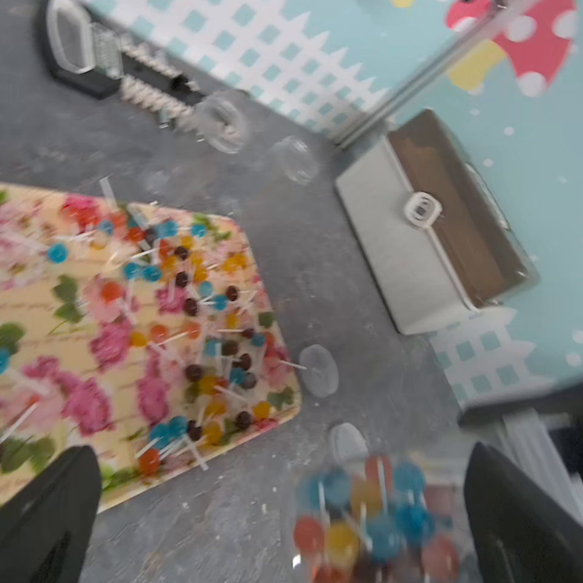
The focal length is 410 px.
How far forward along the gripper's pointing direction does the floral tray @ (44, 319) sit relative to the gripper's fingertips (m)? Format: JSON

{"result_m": 0.158}

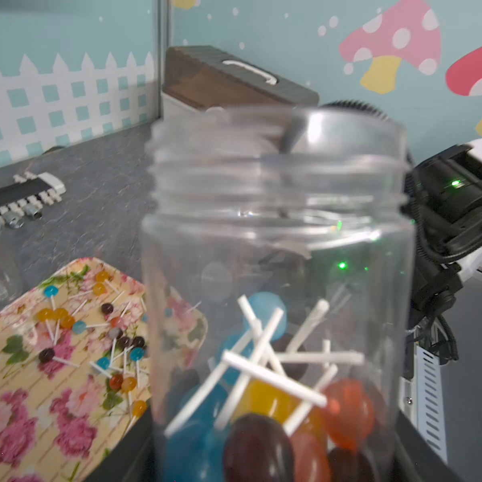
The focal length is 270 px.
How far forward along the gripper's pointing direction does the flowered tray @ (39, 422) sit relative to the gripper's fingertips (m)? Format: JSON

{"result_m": 0.091}

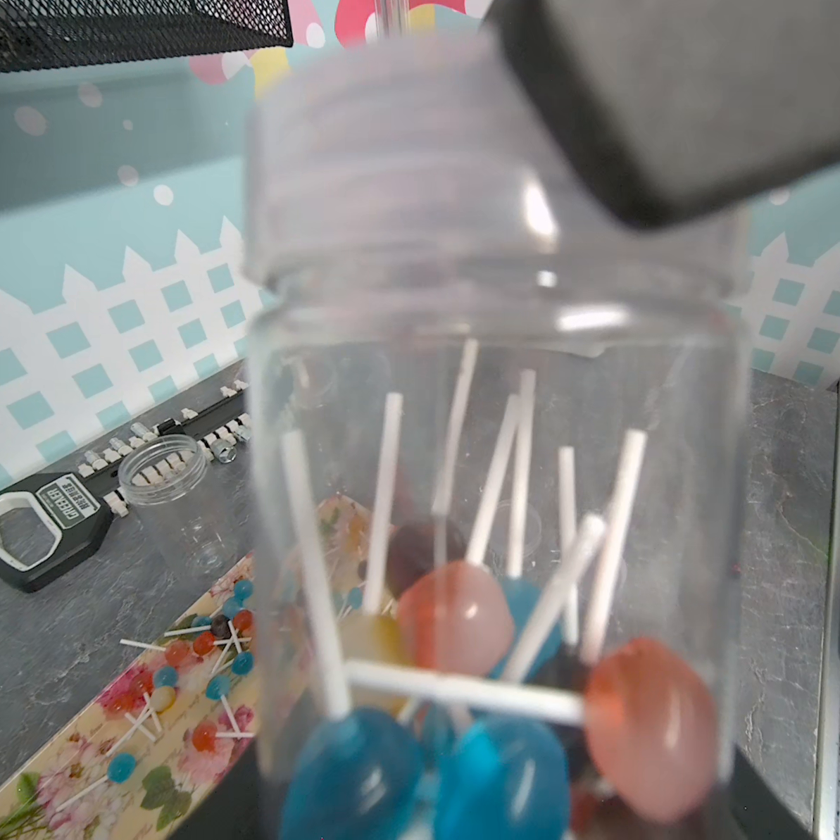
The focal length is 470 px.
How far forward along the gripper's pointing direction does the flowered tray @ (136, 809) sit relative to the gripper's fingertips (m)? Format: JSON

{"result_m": 0.091}

